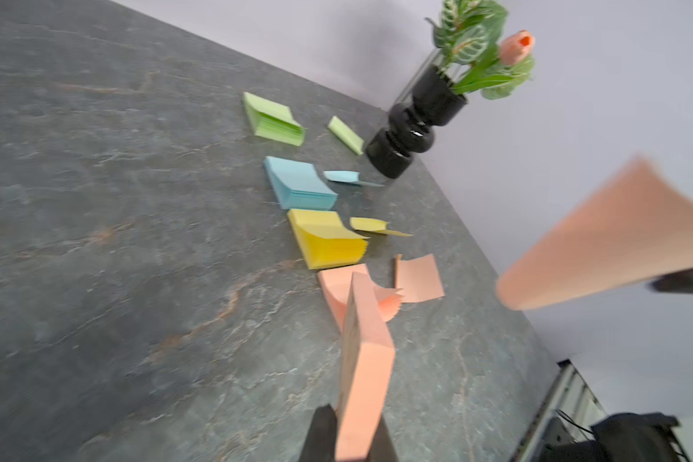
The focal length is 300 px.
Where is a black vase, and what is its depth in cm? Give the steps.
Position in the image: (405, 139)
Endpoints: (393, 107), (433, 140)
Span in pixels = √((433 - 393)² + (140 - 107)²) = 52 px
Physical span ≈ 9.5 cm
Depth = focal length × physical span / span in pixels = 300 × 9.5 / 52 = 54.8 cm
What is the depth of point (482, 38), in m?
0.486
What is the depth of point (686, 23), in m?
0.493
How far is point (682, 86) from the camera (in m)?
0.501
